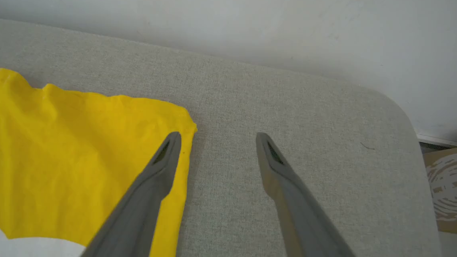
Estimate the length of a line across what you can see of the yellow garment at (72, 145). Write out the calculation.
Physical span ~ 13.9 cm
Edges: (58, 238), (80, 92)
Span in pixels = sqrt((80 - 58)**2 + (238 - 92)**2) = 148 px
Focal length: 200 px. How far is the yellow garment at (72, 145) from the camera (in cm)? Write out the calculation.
Depth = focal length * physical span / span in pixels = 200 * 13.9 / 148 = 18.8 cm
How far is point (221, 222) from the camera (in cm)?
18.2
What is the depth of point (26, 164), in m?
0.175
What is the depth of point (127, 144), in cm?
19.5
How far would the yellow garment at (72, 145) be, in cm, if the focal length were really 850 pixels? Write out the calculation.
Depth = focal length * physical span / span in pixels = 850 * 13.9 / 148 = 79.8 cm
